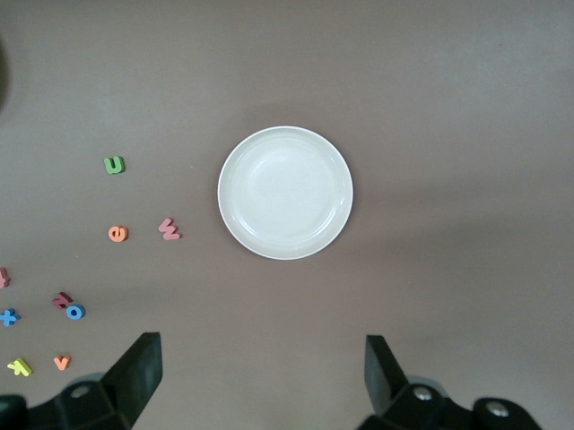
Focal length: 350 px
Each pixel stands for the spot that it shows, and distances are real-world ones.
How distant is point (526, 224) from point (418, 386)?
21.7 inches
How much distance separates the camera from point (343, 254)?
21.9 inches
Give the depth of point (81, 302) relative to the camera.
22.6 inches
What's the camera's distance to point (308, 207)?
21.0 inches
distance from camera to point (184, 245)?
21.8 inches
